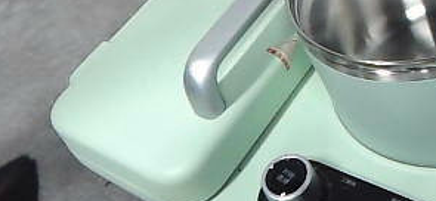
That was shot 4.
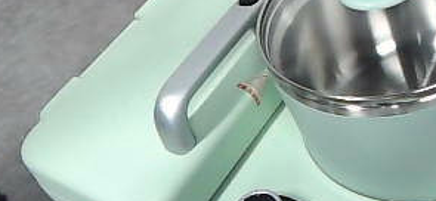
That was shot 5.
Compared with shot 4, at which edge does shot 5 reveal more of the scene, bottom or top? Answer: top
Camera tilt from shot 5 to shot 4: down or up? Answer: down
